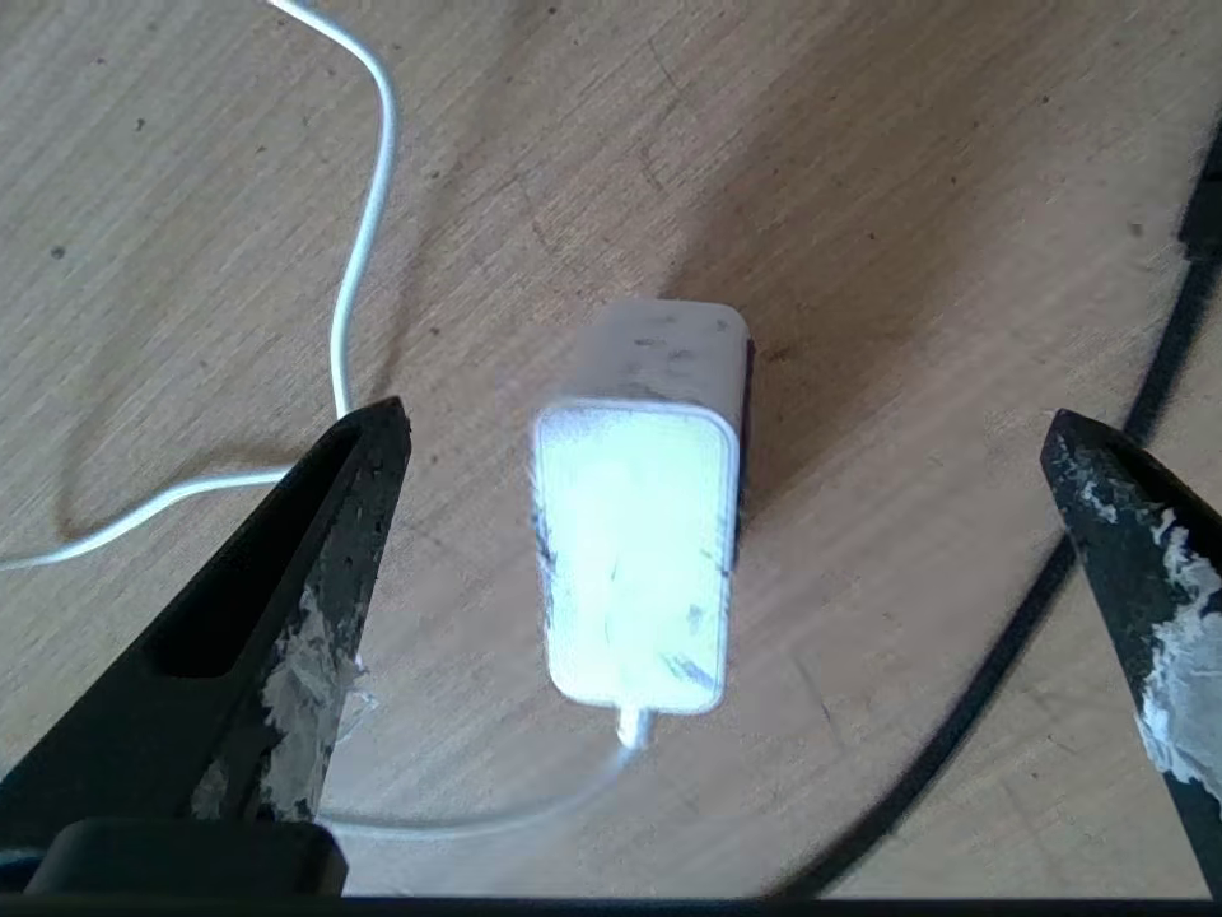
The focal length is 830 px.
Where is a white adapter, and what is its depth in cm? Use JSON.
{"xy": [638, 431], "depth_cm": 11.2}
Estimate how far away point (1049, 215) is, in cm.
15.9
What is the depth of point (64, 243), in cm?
18.4
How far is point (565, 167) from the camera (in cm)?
16.8
